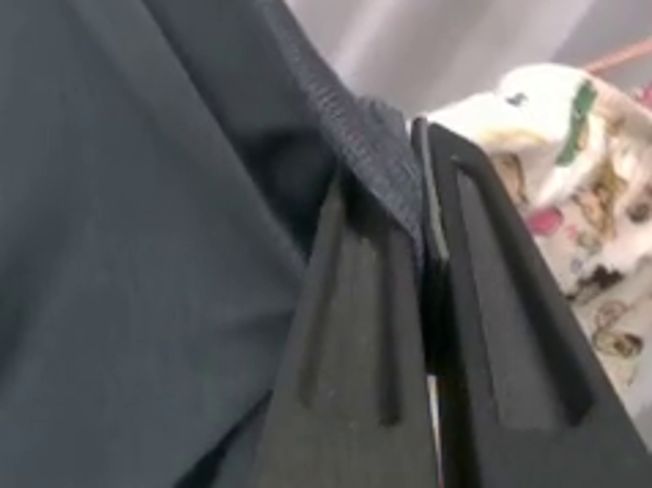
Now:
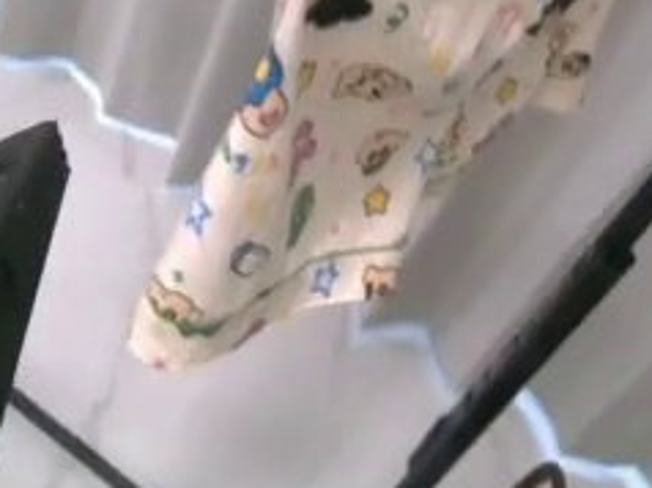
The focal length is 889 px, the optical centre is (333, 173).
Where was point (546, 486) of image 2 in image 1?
out of view
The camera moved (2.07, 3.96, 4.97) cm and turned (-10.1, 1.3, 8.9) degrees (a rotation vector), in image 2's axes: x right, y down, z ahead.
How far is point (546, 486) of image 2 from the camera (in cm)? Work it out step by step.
Match in image 1: out of view, so can't triangulate
Estimated depth ≈ 75.4 cm
